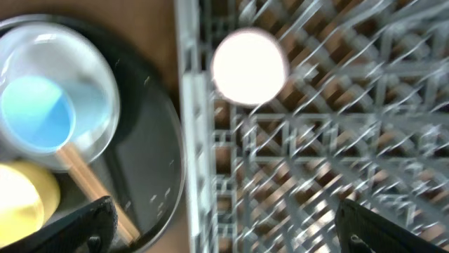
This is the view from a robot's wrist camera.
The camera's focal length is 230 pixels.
### What left-right shift would put the TCP in line with the blue cup seen at x=49, y=113?
A) 20 cm left
B) 20 cm right
A) 20 cm left

### Check whether the yellow bowl seen at x=25, y=206 sits less than 30 cm away from the jaw tips.
A) Yes
B) No
B) No

### Still short of the blue cup seen at x=49, y=113 after the jaws advance 40 cm straight ahead?
A) Yes
B) No
B) No

